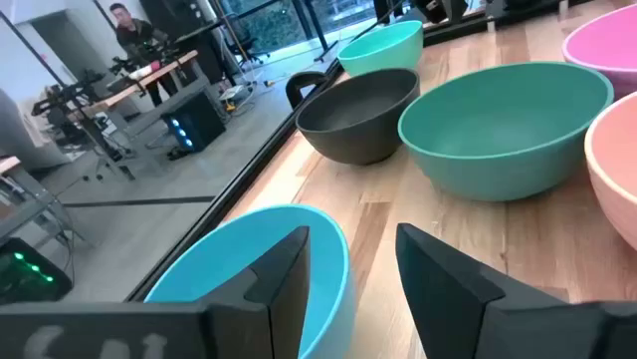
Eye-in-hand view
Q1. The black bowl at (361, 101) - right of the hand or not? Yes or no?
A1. yes

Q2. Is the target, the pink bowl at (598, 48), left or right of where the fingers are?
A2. right

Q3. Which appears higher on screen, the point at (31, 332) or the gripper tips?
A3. the gripper tips

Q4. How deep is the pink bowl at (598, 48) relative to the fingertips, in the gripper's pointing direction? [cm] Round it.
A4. approx. 24 centimeters

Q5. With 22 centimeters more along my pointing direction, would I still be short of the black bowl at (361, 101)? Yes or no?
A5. yes

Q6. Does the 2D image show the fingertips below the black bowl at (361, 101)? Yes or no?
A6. yes

